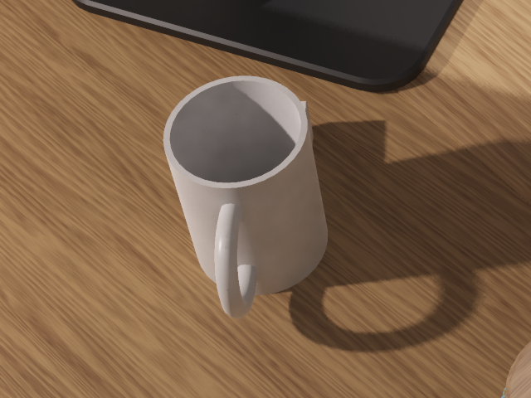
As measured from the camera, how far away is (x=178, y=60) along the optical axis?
2.731 feet

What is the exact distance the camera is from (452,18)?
81.8 centimetres

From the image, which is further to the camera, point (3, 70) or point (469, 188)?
point (3, 70)

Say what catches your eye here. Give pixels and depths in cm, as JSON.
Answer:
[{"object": "mug", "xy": [255, 210], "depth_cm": 67.8}]

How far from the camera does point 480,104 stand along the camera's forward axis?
78.2 cm

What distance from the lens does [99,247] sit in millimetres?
762

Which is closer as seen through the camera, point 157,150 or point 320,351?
point 320,351

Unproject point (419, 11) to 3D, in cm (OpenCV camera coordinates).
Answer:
(8.2, -10.0, 81.4)

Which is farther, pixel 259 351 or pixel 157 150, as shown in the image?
pixel 157 150

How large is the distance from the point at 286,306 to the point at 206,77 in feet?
0.516

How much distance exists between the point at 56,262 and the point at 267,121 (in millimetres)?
131

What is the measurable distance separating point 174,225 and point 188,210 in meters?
0.067

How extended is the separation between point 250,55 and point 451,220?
153 mm

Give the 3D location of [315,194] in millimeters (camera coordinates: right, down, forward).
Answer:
(23, -2, 707)

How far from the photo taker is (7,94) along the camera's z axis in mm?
835

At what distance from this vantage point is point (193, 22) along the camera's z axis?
833 millimetres

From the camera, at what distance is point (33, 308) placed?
2.444 ft

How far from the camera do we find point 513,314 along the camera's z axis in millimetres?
704
